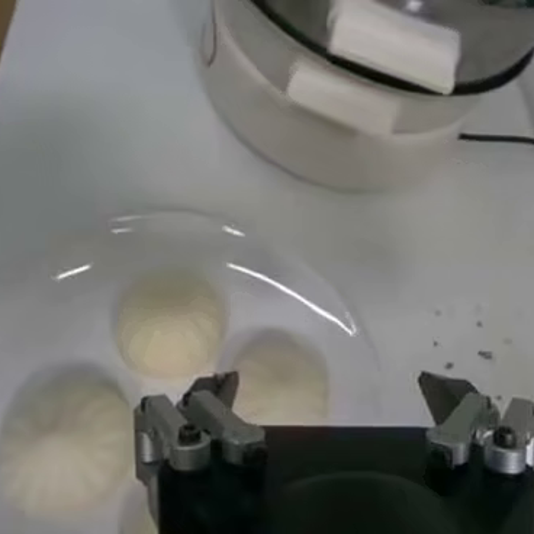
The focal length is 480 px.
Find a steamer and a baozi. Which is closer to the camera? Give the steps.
Steamer: at (376, 89), depth ≈ 32.5 cm
Baozi: at (173, 322), depth ≈ 36.6 cm
Depths: 32.5 < 36.6
Answer: steamer
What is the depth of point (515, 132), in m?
0.572
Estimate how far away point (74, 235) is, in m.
0.354
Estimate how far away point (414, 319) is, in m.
0.432
